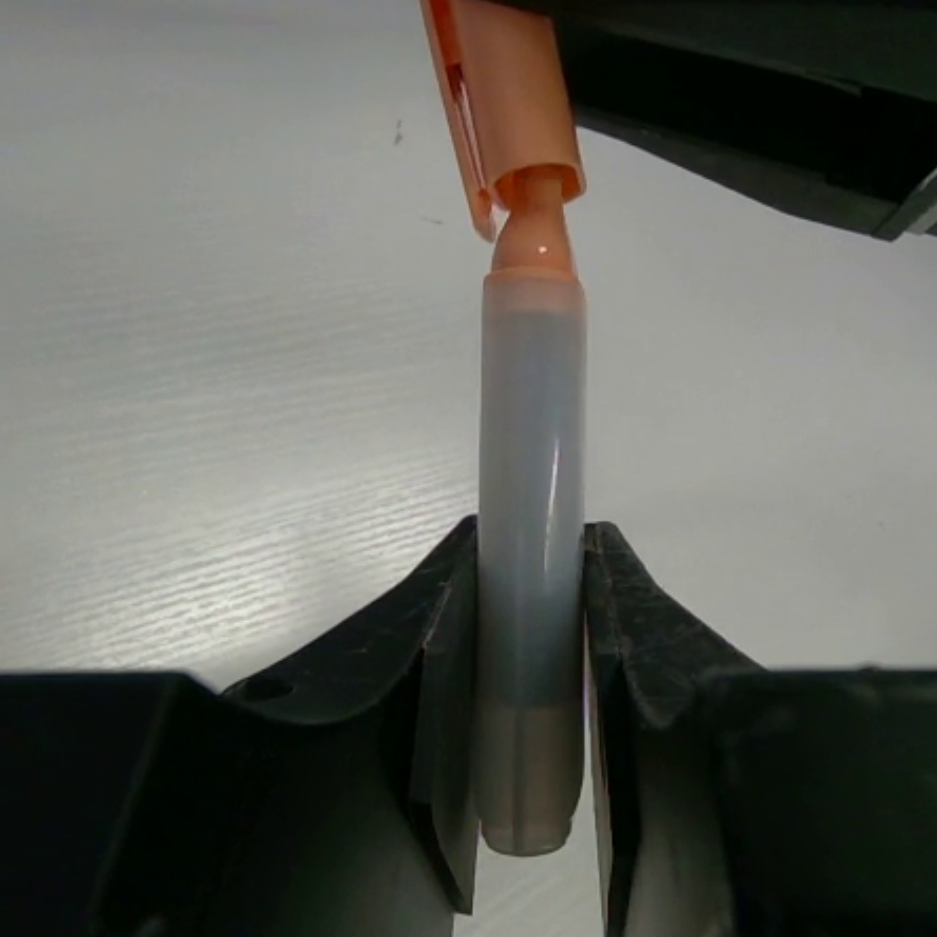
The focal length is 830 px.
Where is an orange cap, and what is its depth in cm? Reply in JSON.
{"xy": [496, 62], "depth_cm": 11.4}
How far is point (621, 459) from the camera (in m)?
0.36
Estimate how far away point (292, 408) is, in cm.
30.0
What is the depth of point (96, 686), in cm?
3.5
